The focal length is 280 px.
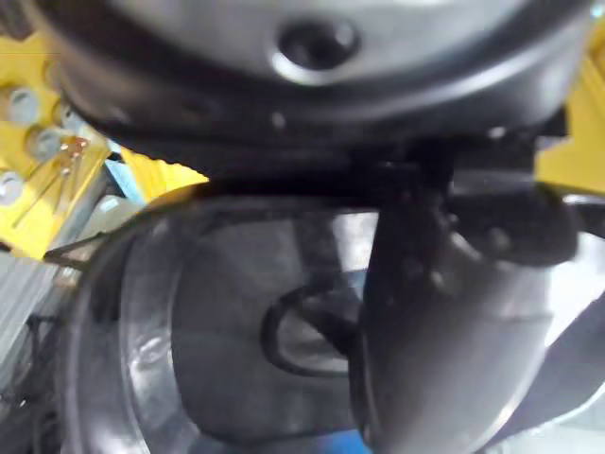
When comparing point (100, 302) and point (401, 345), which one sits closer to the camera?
point (401, 345)

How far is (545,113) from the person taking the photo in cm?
5.6

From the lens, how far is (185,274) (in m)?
0.12

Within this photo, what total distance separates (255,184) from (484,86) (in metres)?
0.05

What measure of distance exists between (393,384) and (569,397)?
0.16 m

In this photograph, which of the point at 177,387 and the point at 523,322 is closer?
the point at 523,322

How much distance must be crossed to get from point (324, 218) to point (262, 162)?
0.04m

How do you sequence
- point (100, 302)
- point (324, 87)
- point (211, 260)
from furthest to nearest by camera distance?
point (211, 260), point (100, 302), point (324, 87)

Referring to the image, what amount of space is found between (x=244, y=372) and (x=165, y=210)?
98 mm

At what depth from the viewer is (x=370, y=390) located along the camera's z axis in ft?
0.26

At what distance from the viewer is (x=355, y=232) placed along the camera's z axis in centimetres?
10.7

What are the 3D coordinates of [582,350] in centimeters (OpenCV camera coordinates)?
(14.9, 6.0, 15.6)

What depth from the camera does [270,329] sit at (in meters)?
0.14

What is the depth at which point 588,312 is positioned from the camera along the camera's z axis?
0.496 feet

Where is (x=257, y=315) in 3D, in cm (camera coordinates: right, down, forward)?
(-2.6, 3.4, 13.0)

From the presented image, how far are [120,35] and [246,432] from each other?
0.18 meters

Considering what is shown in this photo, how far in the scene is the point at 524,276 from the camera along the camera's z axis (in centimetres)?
4.6

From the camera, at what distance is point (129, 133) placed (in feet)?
0.18

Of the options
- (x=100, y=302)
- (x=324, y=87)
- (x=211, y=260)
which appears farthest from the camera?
(x=211, y=260)

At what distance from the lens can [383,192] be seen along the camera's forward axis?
0.236ft

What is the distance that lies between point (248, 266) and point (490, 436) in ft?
0.30

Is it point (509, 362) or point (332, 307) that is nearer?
point (509, 362)

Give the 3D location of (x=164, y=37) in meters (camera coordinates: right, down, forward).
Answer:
(-0.022, -0.030, 0.042)
